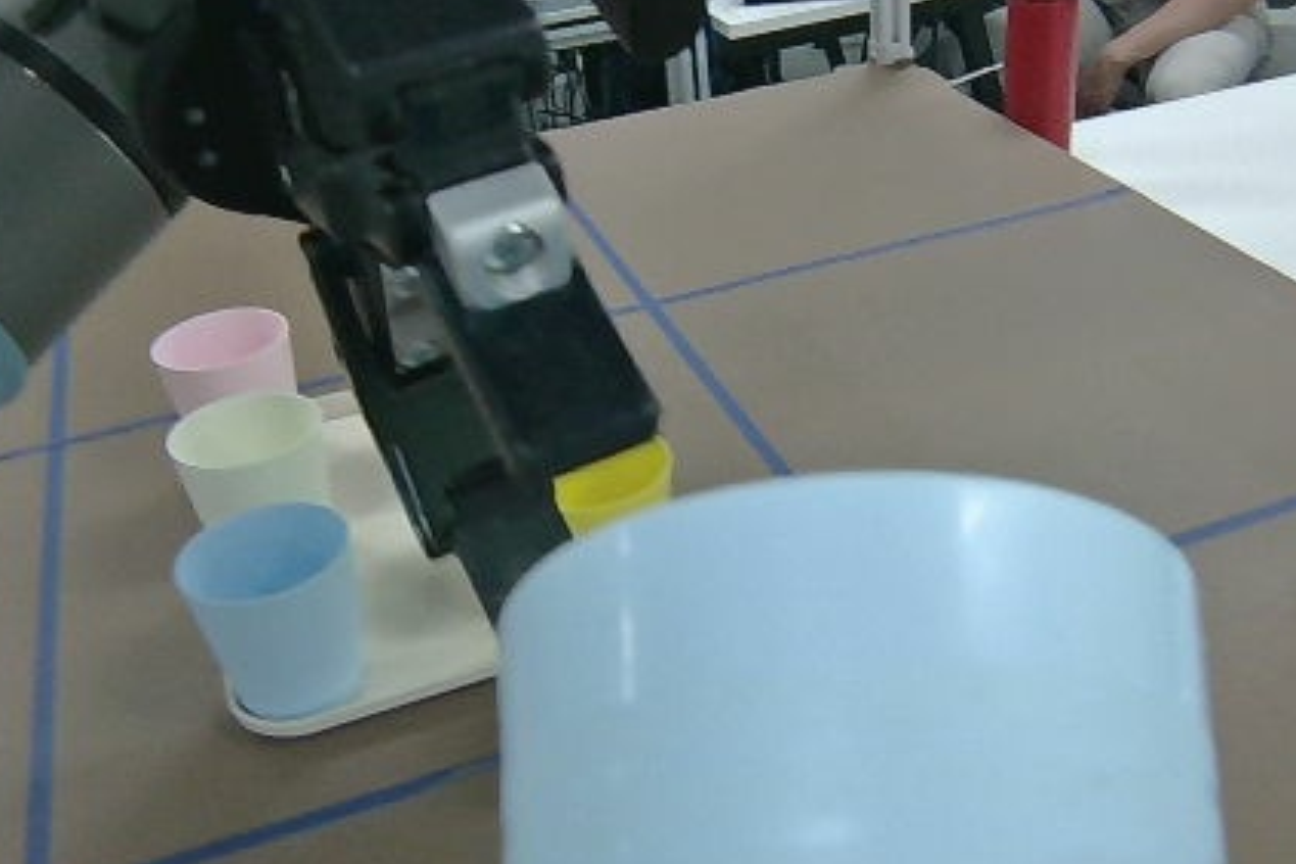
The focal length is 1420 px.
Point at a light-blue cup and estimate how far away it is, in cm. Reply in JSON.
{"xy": [265, 580], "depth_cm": 67.0}
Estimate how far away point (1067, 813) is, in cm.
10.8
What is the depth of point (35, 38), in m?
0.358
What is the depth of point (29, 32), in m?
0.360
